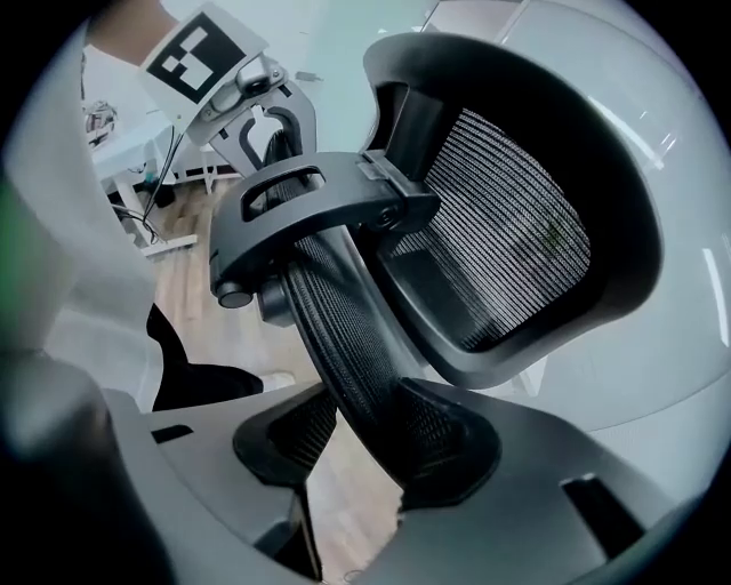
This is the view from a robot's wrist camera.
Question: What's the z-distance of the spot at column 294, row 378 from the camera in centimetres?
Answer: Approx. 72.3 cm

